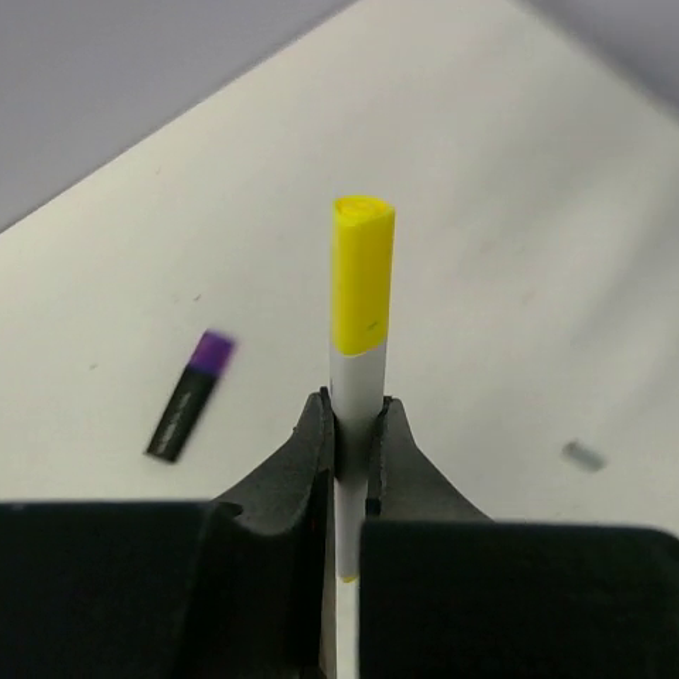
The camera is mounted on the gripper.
1. How wide do my fingers need to spread to hold the yellow cap near (362,219) in cm? Use a full sentence.
The span of the yellow cap near (362,219) from edge to edge is 1.0 cm.
2. How far away does the yellow cap near (362,219) sit from the point where this was shot in cm? Use a full sentence.
In camera coordinates, the yellow cap near (362,219) has a depth of 9.1 cm.
